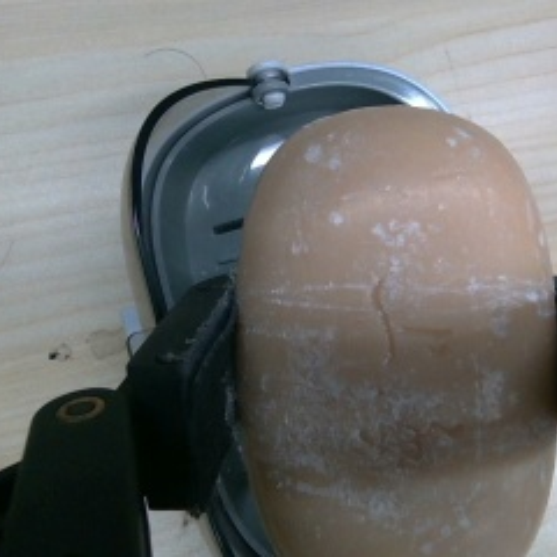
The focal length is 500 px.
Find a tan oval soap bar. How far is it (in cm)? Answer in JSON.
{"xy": [398, 309], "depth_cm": 7.9}
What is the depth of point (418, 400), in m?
0.079
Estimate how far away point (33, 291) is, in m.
0.147
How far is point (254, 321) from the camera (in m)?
0.083
